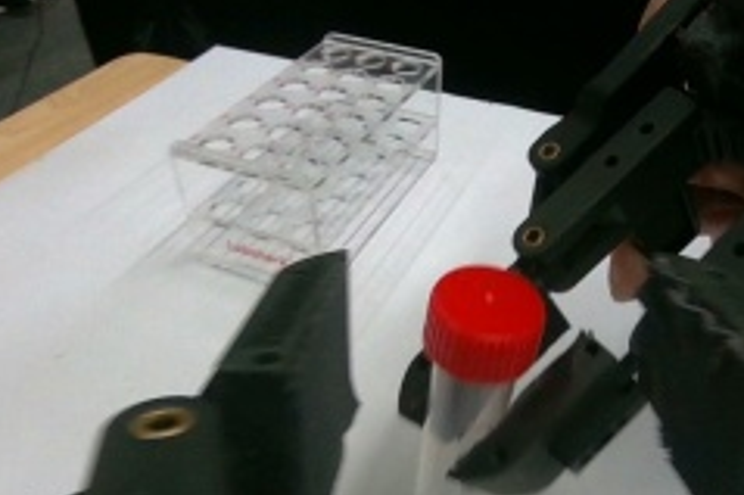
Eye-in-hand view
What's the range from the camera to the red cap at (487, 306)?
Looks like 11.9 centimeters.
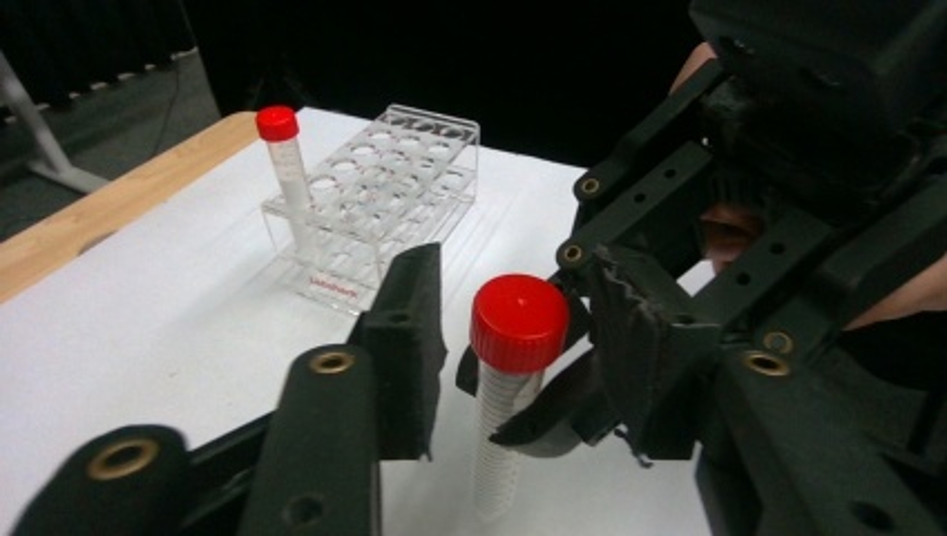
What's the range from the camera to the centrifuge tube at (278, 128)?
Looks like 25.4 centimeters.
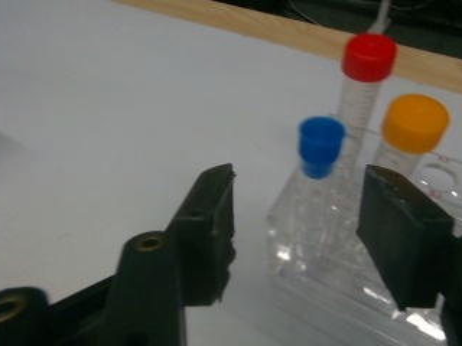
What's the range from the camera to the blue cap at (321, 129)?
Looks like 11.3 centimeters.
